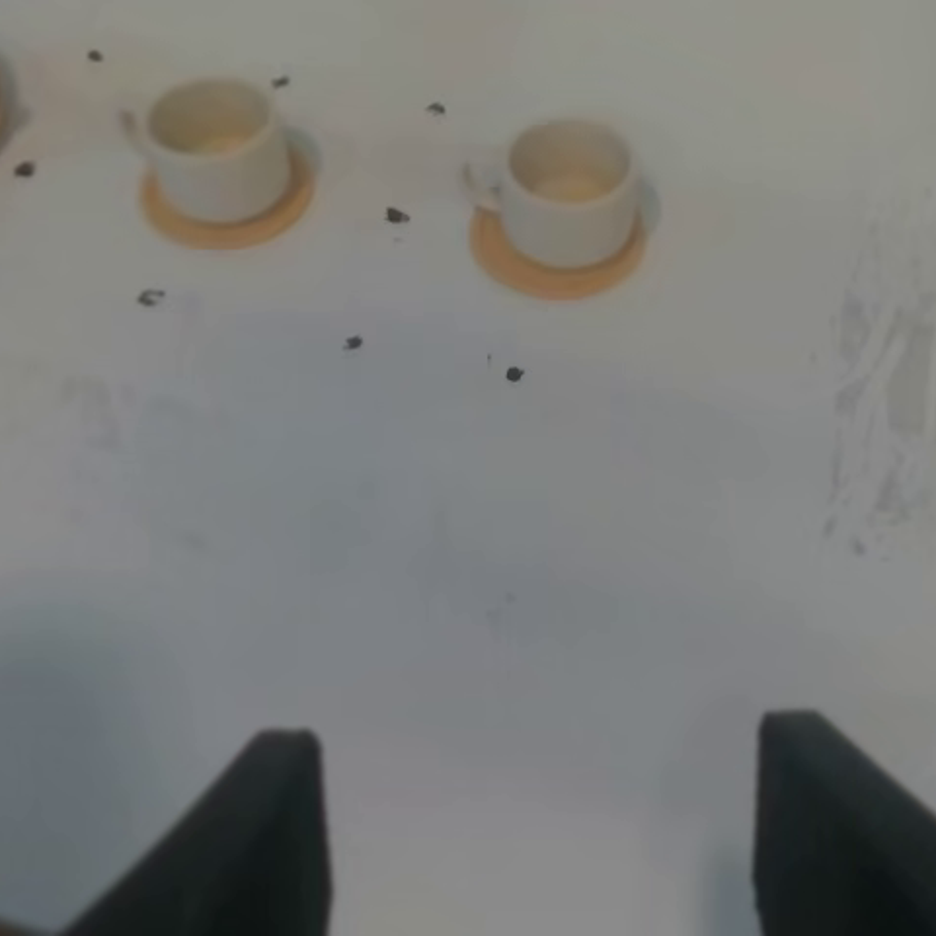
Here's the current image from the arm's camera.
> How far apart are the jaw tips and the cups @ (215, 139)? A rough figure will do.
Something like 0.43 m.
